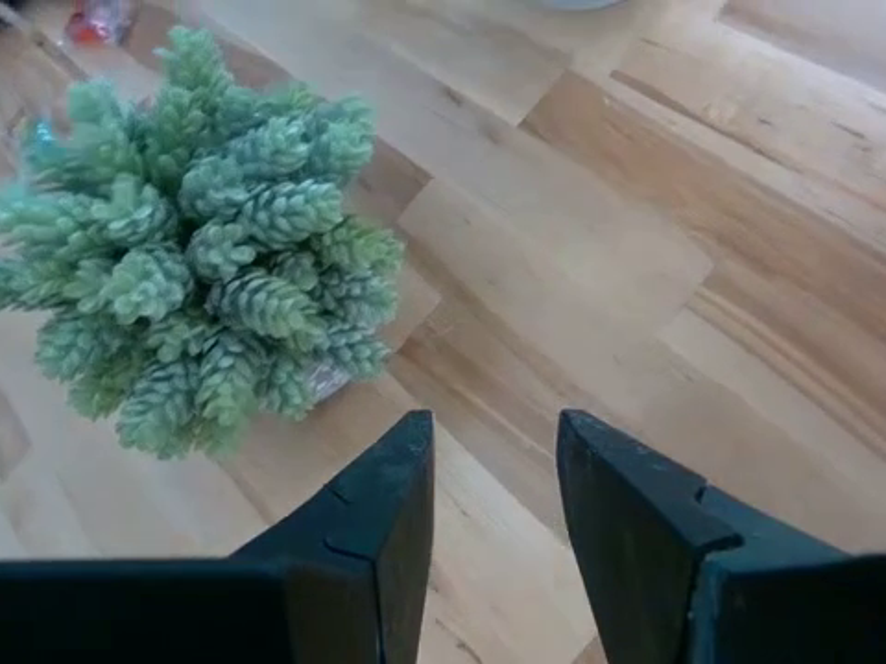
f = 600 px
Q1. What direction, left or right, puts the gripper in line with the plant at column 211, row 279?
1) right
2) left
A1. 2

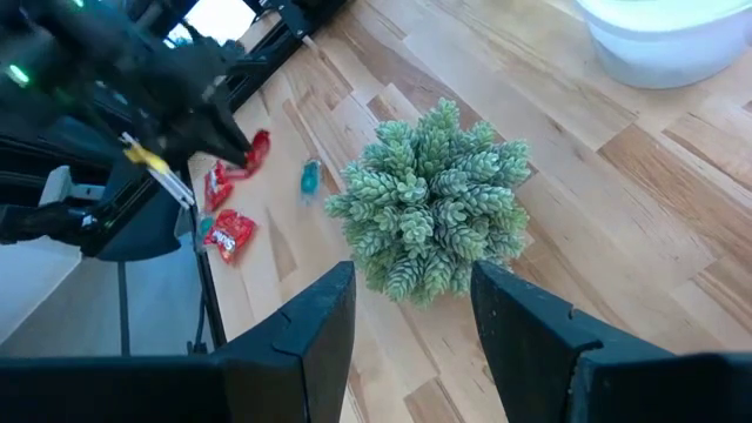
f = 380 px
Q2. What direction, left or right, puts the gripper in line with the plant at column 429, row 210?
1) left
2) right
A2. 2

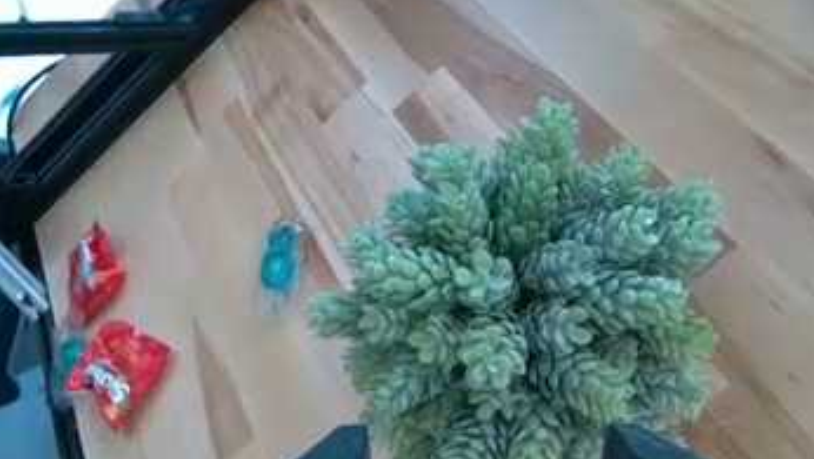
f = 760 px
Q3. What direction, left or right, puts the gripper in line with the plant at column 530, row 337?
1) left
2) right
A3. 2

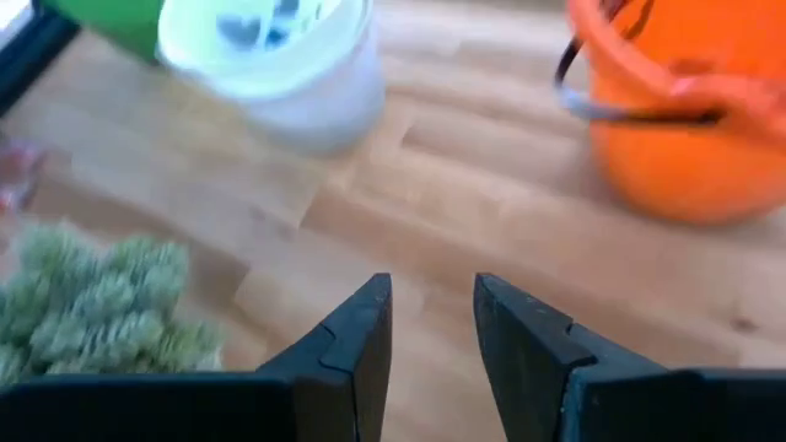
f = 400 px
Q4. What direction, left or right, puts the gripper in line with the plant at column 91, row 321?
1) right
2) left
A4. 2

